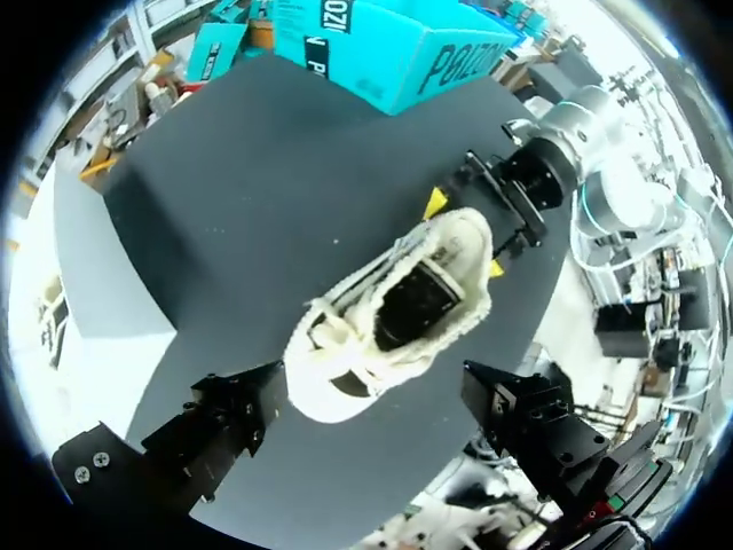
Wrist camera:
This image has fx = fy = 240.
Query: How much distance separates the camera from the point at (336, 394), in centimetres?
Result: 17.7 centimetres
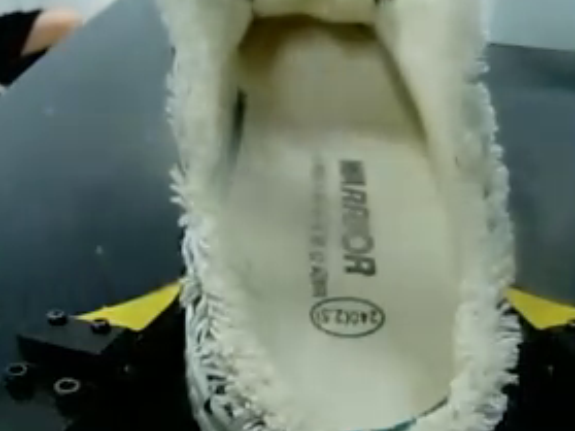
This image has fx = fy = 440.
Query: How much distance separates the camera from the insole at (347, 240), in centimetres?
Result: 12.2 centimetres
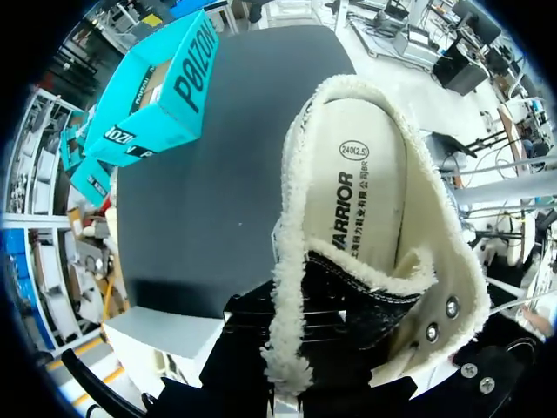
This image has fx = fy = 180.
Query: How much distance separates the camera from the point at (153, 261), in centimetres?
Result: 34.1 centimetres
